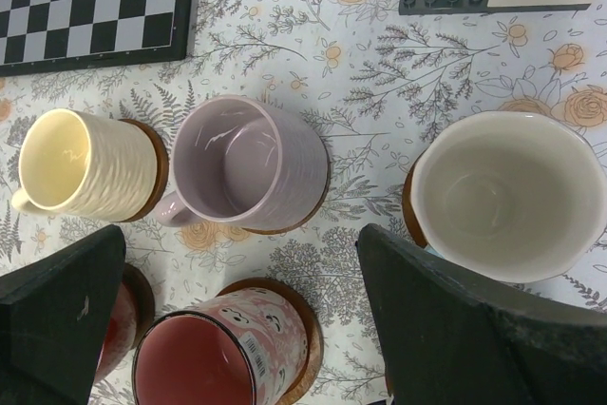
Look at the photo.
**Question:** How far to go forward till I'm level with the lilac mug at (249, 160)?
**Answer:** Around 179 millimeters.

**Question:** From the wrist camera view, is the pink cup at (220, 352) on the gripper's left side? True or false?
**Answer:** True.

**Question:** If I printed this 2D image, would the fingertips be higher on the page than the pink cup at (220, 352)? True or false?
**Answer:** True.

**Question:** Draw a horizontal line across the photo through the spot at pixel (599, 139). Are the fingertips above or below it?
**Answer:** Below.

